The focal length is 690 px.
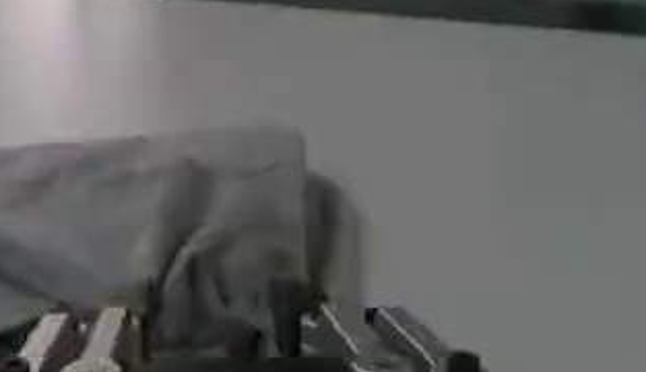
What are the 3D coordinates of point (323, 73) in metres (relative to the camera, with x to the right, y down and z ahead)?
(-0.002, -0.082, 0.503)

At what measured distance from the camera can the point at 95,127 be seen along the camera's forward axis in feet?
1.285

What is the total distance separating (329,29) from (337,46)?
0.143 feet

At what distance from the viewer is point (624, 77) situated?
1.786ft

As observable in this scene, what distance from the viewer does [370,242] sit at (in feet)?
1.059

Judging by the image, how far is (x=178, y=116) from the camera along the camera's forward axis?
416 millimetres

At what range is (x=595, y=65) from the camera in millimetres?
564

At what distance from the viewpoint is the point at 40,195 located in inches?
11.21

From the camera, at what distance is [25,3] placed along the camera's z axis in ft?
1.957

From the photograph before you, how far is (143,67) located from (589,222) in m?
0.302

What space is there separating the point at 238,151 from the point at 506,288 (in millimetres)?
130

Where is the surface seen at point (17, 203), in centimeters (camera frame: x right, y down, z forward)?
(-13.2, 0.8, 27.9)

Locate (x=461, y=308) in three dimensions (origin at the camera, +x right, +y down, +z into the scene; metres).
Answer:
(0.053, 0.049, 0.290)

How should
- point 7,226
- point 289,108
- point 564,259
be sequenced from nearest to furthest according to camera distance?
point 7,226 → point 564,259 → point 289,108

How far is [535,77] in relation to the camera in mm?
530

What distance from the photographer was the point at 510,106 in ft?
1.567

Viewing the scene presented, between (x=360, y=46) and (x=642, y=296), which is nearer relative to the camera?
(x=642, y=296)

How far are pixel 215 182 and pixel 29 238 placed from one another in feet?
0.273

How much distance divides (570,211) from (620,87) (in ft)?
0.659

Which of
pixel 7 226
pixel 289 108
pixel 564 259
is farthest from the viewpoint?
pixel 289 108

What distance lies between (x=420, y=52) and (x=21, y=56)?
31.0 centimetres

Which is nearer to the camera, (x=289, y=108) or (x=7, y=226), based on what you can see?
(x=7, y=226)
